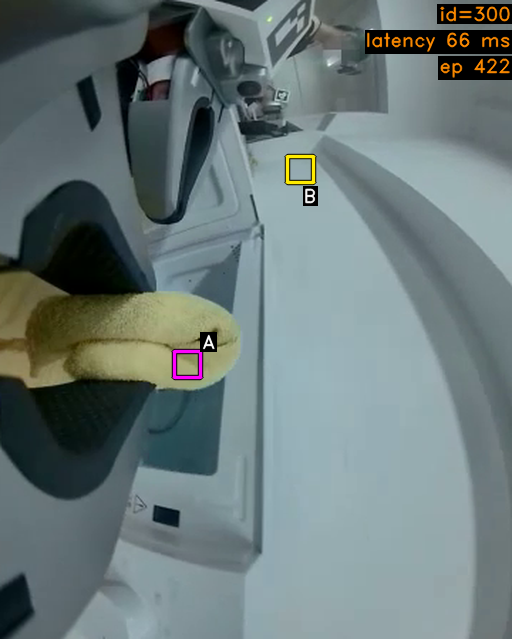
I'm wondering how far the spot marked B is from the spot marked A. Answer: 67.6 in.
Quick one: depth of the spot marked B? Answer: 53.9 in.
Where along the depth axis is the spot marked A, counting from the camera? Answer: 3.7 in.
